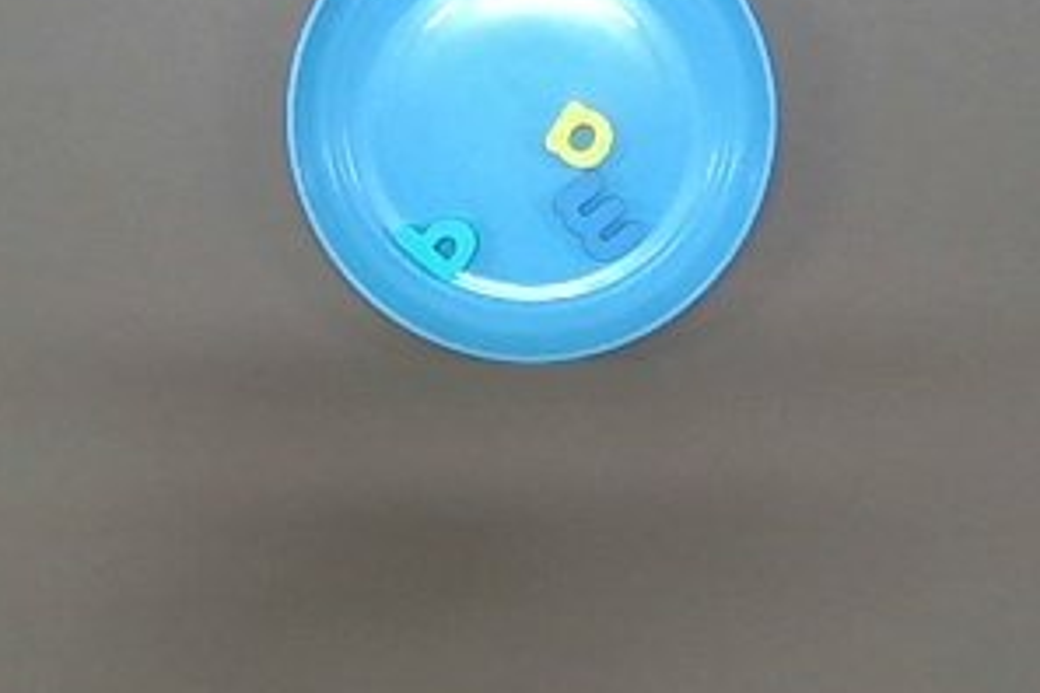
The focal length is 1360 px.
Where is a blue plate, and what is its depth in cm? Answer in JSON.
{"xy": [484, 19], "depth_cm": 56.1}
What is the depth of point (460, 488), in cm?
59.4
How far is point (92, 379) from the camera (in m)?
0.59
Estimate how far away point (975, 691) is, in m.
0.60
